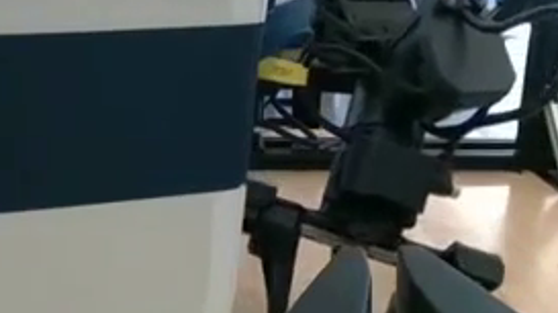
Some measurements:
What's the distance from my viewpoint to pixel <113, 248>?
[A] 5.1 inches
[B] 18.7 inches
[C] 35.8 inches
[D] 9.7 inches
D
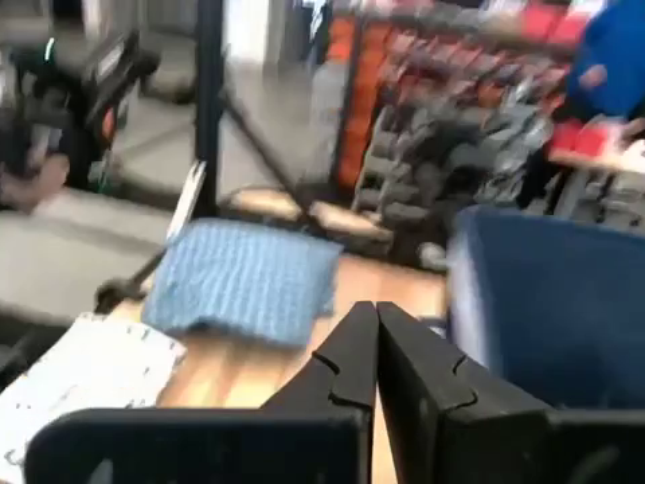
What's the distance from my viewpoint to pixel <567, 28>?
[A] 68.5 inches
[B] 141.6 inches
A
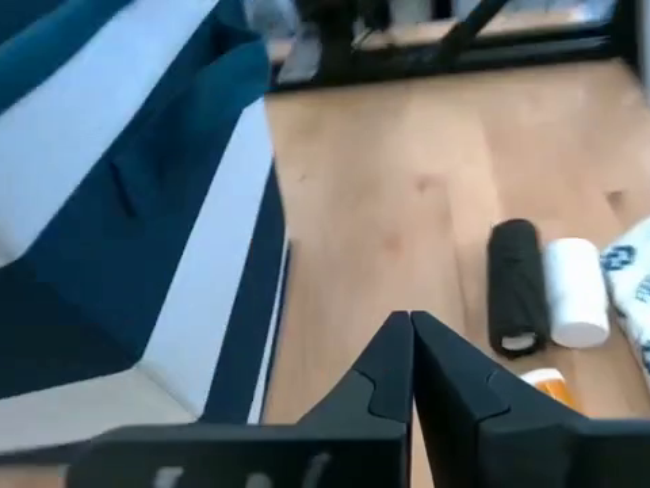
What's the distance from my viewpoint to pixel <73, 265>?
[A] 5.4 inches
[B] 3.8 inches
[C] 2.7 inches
A
